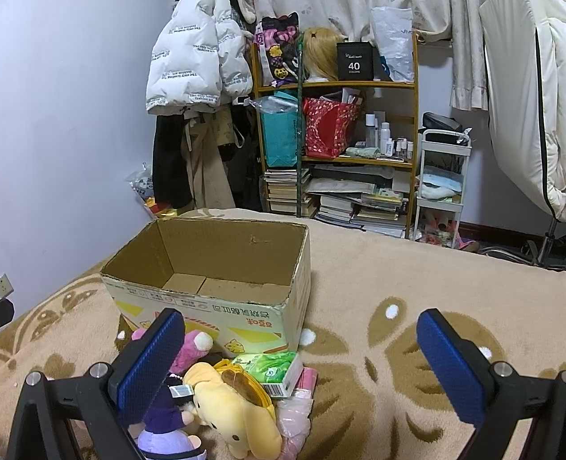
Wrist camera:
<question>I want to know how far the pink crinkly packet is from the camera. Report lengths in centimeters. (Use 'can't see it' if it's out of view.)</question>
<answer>20.7 centimeters.</answer>
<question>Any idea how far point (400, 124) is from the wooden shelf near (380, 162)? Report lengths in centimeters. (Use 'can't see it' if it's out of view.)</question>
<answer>27.4 centimeters.</answer>
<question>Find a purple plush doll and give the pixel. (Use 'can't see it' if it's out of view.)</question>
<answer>(170, 444)</answer>
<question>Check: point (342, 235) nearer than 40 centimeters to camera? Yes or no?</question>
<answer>No.</answer>
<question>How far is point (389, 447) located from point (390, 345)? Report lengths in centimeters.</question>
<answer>13.5 centimeters.</answer>
